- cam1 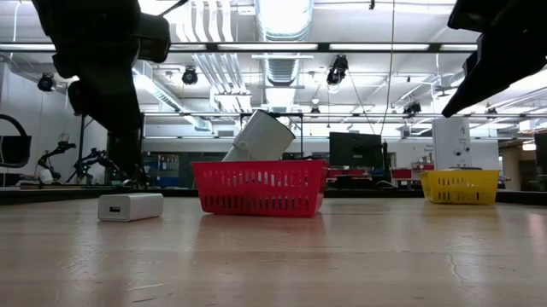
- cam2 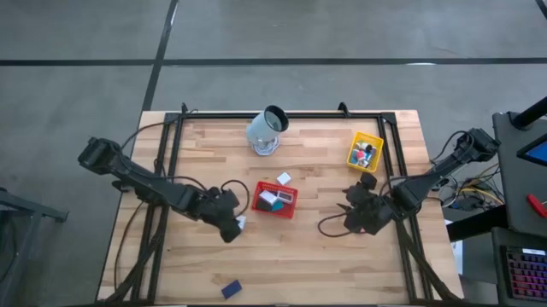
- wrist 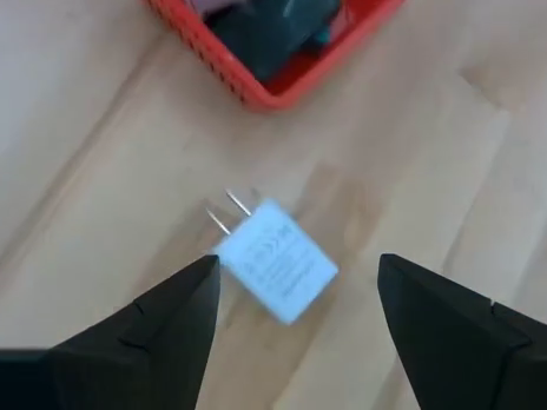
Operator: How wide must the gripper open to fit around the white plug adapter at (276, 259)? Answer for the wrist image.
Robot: 1.9in
